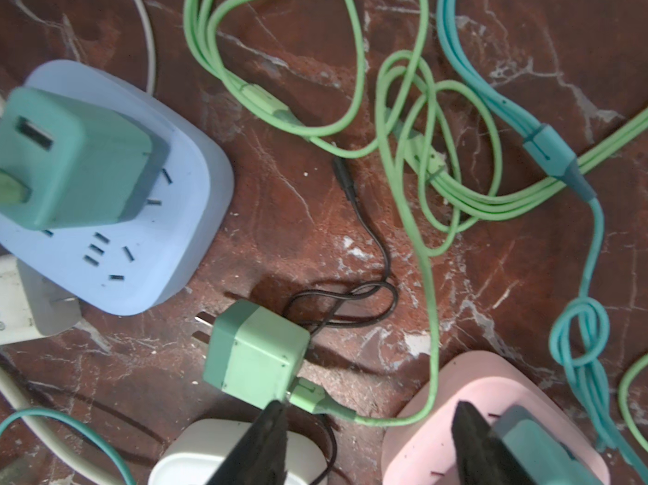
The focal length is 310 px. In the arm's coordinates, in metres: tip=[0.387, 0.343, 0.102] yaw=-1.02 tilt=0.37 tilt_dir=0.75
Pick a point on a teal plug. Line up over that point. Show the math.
Teal plug: pixel (86, 161)
Going straight down, the gripper lands at: (374, 311)
Gap right in the picture ≈ -0.095 m
Gap up in the picture ≈ 0.073 m
Picture right, in the arm's axes = (cos(yaw), sin(yaw)) = (cos(-1.02), sin(-1.02)) = (0.523, -0.852)
Picture up, in the arm's axes = (-sin(yaw), cos(yaw)) = (0.852, 0.523)
Move = gap right · picture right + gap up · picture up = -0.095 · (0.523, -0.852) + 0.073 · (0.852, 0.523) = (0.013, 0.119) m
New position = tip + move = (0.387, 0.343) + (0.013, 0.119) = (0.400, 0.462) m
Length of the move = √(0.013² + 0.119²) = 0.120 m
Lined up before the move (within 0.02 m)? 0.120 ≥ 0.02, so no
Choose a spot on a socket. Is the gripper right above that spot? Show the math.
Socket: pixel (123, 265)
Going straight down, the gripper lands at: (374, 311)
Gap right in the picture ≈ -0.122 m
Gap up in the picture ≈ 0.032 m
Picture right, in the arm's axes = (cos(yaw), sin(yaw)) = (cos(-1.02), sin(-1.02)) = (0.523, -0.852)
Picture up, in the arm's axes = (-sin(yaw), cos(yaw)) = (0.852, 0.523)
Move = gap right · picture right + gap up · picture up = -0.122 · (0.523, -0.852) + 0.032 · (0.852, 0.523) = (-0.037, 0.121) m
New position = tip + move = (0.387, 0.343) + (-0.037, 0.121) = (0.350, 0.464) m
Length of the move = √((-0.037)² + 0.121²) = 0.127 m
Lined up (within 0.02 m)? 0.127 ≥ 0.02, so no
